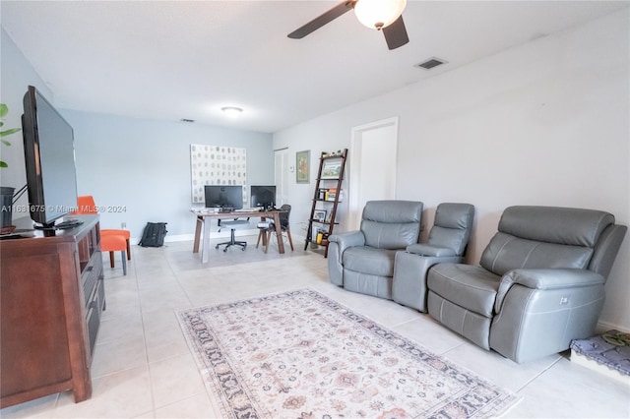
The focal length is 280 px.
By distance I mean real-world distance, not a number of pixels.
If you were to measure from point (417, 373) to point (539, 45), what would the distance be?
282 centimetres

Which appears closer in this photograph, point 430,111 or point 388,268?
point 388,268

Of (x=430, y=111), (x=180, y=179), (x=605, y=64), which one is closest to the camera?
(x=605, y=64)

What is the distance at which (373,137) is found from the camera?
4.66m

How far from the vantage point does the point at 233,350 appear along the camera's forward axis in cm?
192

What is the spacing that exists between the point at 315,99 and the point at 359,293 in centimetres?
280

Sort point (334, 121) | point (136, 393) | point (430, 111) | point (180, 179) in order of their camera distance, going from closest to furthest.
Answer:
point (136, 393)
point (430, 111)
point (334, 121)
point (180, 179)

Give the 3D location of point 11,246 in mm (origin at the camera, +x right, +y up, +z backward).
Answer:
(-1353, -164, -1264)

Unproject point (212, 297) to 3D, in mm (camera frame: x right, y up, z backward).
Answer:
(-1033, -885, -2850)

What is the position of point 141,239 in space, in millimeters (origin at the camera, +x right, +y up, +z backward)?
(-3256, -563, -5316)

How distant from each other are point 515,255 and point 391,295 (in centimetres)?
110

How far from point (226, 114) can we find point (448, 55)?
3488mm

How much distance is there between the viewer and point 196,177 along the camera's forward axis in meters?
5.89

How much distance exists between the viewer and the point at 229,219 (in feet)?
17.0

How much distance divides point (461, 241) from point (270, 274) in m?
2.22

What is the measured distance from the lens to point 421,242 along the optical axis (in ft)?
11.4

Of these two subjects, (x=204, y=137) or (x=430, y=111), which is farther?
(x=204, y=137)

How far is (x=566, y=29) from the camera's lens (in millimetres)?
2283

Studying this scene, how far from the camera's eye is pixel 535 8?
2018mm

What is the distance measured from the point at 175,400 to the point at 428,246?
2.26m

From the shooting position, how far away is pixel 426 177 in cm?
342

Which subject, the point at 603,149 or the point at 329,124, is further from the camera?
the point at 329,124

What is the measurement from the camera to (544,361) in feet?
6.15
